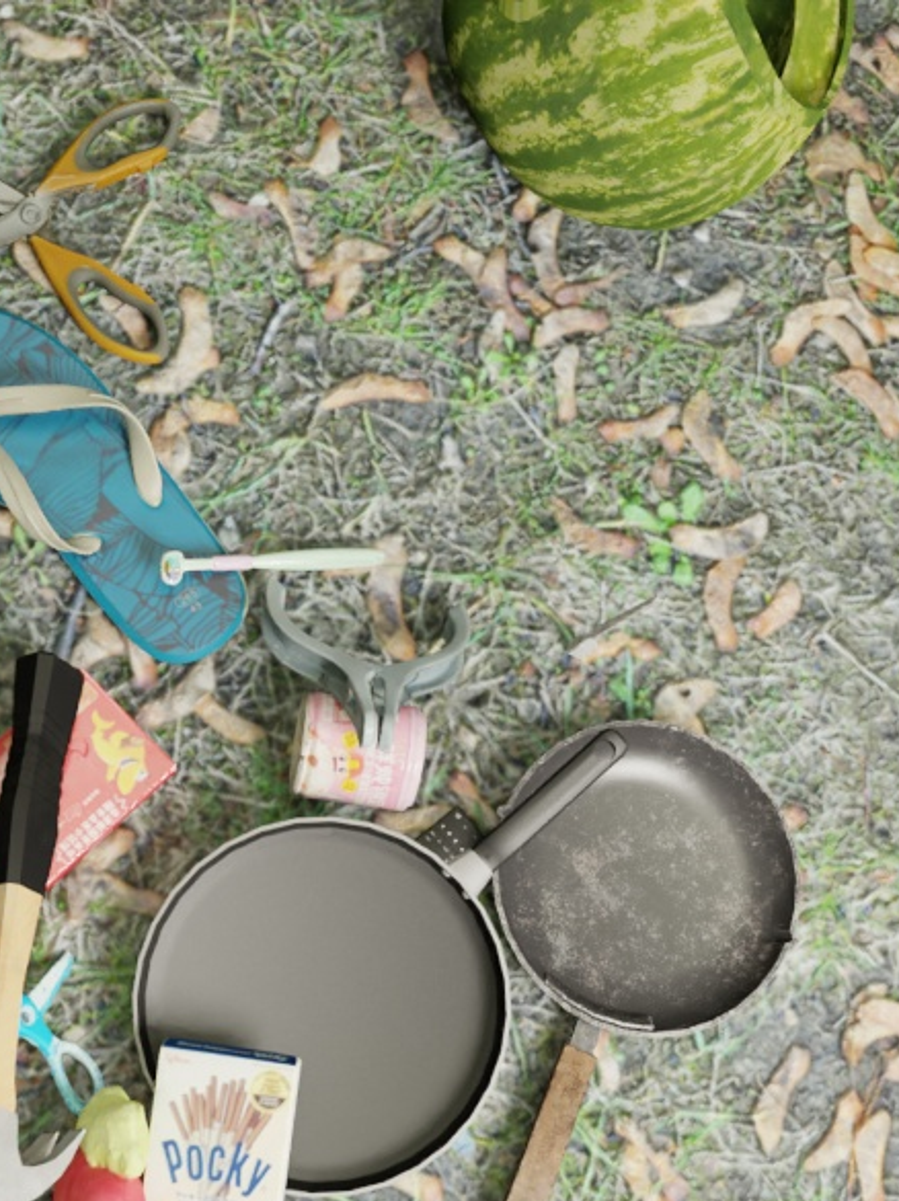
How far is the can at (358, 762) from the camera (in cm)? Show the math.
Opposite edges: (294, 744), (426, 760)
Physical size across the view ~ 8.3 cm
Size in pixels = sqrt((426 - 294)**2 + (760 - 744)**2) = 133 px
Focal length ~ 1880 px
Distance from the camera = focal length * physical size / size in pixels = 1880 * 8.3 / 133 = 117.3 cm
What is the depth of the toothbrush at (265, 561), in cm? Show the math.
Opposite edges: (158, 567), (382, 563)
Physical size across the view ~ 14.3 cm
Size in pixels = sqrt((382 - 158)**2 + (567 - 563)**2) = 224 px
Distance from the camera = focal length * physical size / size in pixels = 1880 * 14.3 / 224 = 120.0 cm
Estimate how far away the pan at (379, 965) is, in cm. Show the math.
Opposite edges: (157, 1107), (623, 746)
Physical size across the view ~ 35.8 cm
Size in pixels = sqrt((623 - 157)**2 + (1107 - 746)**2) = 589 px
Distance from the camera = focal length * physical size / size in pixels = 1880 * 35.8 / 589 = 114.3 cm
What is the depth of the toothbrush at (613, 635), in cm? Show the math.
Opposite edges: (568, 653), (652, 640)
Physical size across the view ~ 5.2 cm
Size in pixels = sqrt((652 - 568)**2 + (653 - 640)**2) = 85 px
Distance from the camera = focal length * physical size / size in pixels = 1880 * 5.2 / 85 = 115.0 cm
